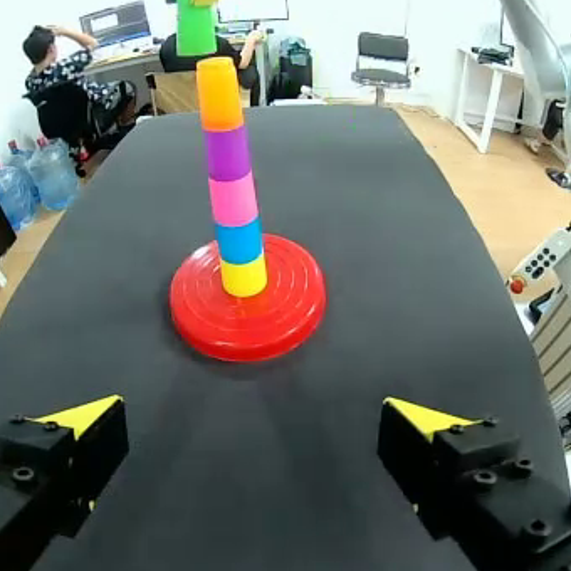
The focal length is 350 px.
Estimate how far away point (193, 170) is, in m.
0.63
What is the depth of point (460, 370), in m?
0.30
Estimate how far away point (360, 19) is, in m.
2.33
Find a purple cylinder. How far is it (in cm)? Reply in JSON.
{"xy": [225, 148], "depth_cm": 26.3}
